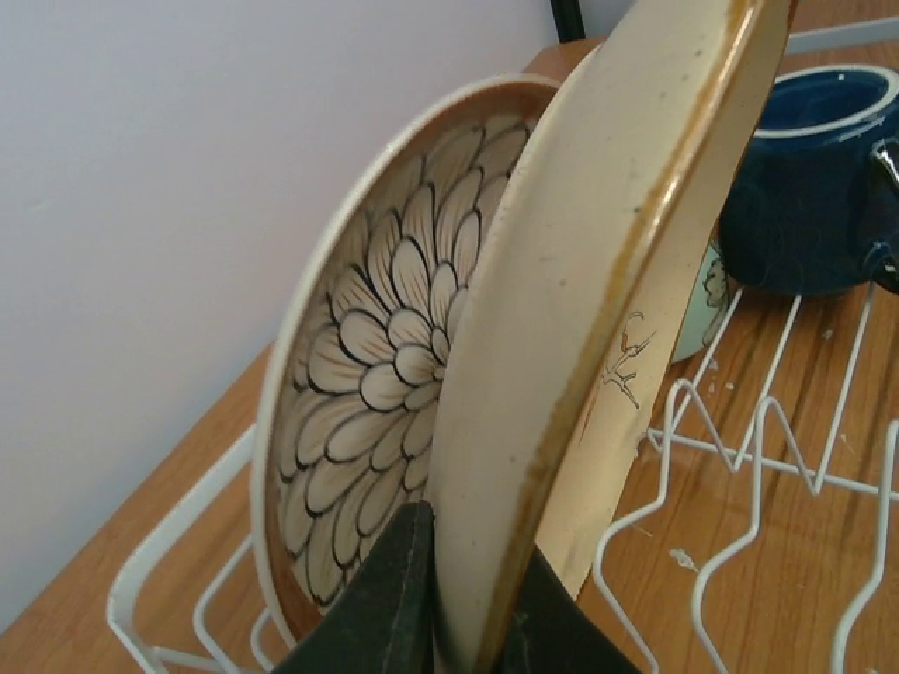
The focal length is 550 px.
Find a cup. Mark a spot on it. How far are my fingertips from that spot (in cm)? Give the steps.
Where the fingertips would meet: pixel (452, 539), depth: about 9.5 cm
Cup: pixel (809, 214), depth: about 25.7 cm
Forward = object depth - fingertip depth = 25.7 - 9.5 = 16.2 cm
Right of the fingertips: about 17.1 cm
Down from the fingertips: about -9.4 cm
Distance = sqrt(forward^2 + right^2 + down^2) = sqrt(16.2^2 + 17.1^2 + (-9.4)^2) = 25.4 cm
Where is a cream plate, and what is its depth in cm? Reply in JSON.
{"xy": [622, 176], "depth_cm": 5.9}
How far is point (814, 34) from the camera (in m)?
0.50
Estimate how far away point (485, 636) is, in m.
0.07
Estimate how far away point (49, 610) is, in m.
0.37
